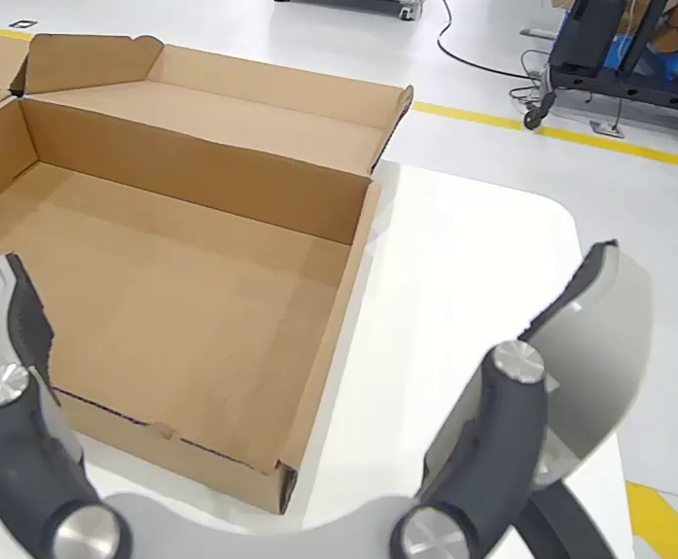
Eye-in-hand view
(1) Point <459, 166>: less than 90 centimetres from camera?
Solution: No
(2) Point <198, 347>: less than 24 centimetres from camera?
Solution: No
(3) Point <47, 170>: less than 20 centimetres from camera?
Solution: No
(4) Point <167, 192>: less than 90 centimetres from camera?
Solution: Yes
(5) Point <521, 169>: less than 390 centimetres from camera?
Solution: Yes
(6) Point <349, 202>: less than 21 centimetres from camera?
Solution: No
